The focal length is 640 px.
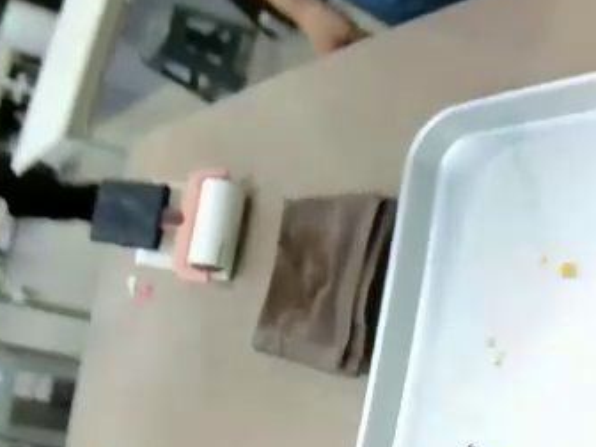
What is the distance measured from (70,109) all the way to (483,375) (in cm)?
160.1

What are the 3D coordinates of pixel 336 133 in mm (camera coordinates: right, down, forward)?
(40, -94, 673)

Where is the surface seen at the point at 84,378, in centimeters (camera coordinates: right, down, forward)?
(-37.1, 26.7, 106.2)

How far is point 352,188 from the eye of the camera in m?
0.630

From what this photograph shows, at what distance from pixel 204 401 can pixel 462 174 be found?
411 millimetres

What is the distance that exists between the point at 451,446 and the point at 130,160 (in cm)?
87.8

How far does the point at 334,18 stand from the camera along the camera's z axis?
84.8 centimetres

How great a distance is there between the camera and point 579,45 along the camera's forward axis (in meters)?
0.453

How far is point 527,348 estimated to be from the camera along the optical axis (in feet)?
1.385

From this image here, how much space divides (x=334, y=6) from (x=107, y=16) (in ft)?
4.049

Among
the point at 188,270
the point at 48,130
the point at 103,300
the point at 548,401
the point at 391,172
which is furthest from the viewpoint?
the point at 48,130

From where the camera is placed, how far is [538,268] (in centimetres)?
43.5

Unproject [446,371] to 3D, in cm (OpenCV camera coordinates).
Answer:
(11.3, 11.0, 47.1)

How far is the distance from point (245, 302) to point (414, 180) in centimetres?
27.8

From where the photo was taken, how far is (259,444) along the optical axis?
2.071 feet

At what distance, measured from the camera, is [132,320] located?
3.168 feet

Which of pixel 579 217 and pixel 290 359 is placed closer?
pixel 579 217

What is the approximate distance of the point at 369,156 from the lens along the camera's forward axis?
621 mm

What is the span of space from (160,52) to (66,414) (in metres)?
1.583

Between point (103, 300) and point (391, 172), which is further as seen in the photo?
point (103, 300)

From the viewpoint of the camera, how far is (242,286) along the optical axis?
0.738 meters

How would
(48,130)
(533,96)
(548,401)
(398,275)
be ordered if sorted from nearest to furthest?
1. (548,401)
2. (533,96)
3. (398,275)
4. (48,130)

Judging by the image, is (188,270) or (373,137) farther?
(188,270)
